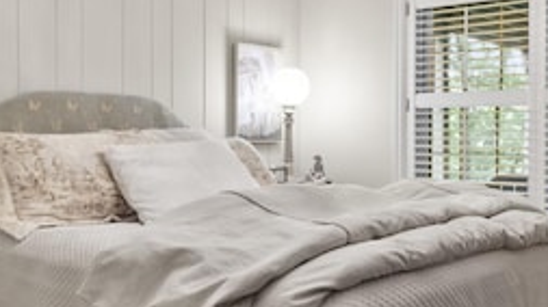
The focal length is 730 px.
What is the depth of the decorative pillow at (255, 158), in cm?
413.3
